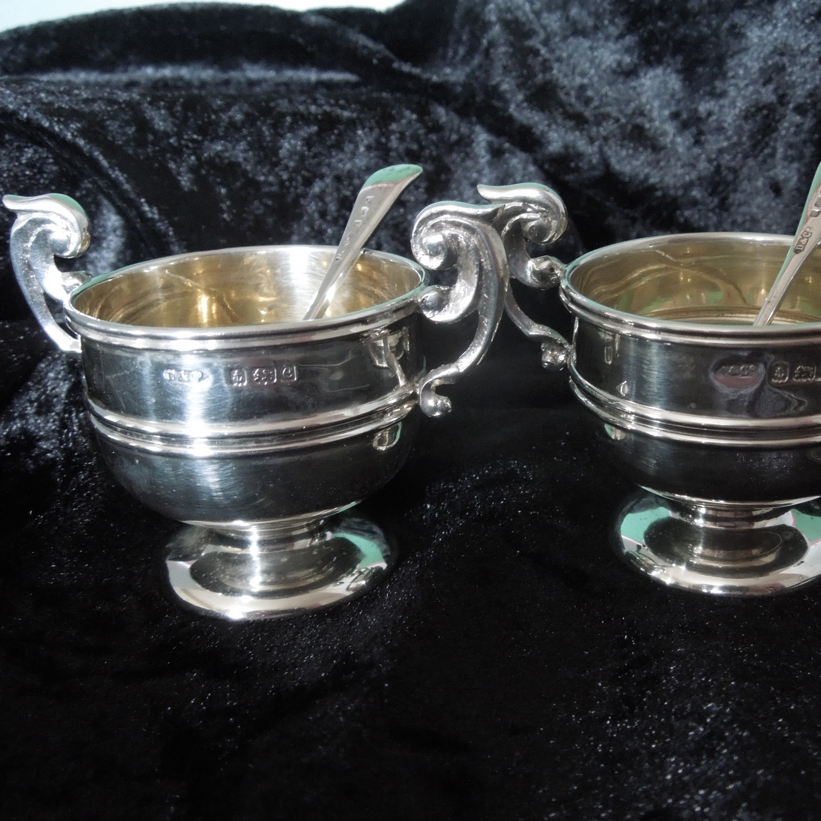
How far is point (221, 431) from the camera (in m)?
0.145
